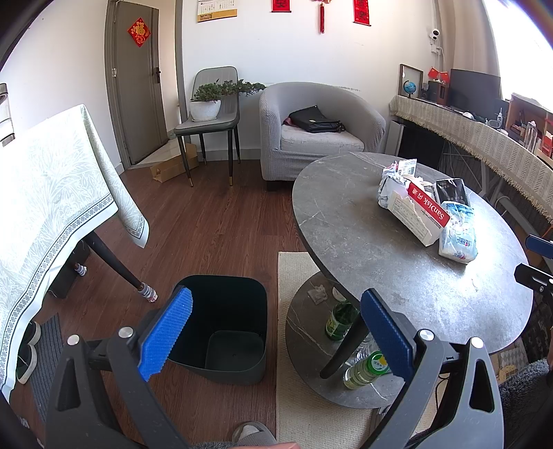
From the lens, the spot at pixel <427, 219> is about 21.5 cm away.
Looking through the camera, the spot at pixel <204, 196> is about 129.6 cm away.
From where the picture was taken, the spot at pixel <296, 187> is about 31.0 cm away.
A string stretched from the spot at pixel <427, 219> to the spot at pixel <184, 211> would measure 120.1 cm.
